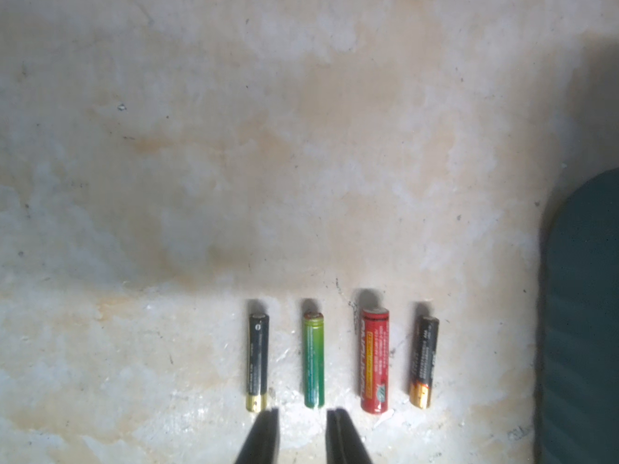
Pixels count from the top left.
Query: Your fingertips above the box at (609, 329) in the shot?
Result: no
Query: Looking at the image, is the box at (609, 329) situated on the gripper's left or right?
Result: right
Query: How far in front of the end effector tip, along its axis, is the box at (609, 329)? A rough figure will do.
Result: 0.04 metres
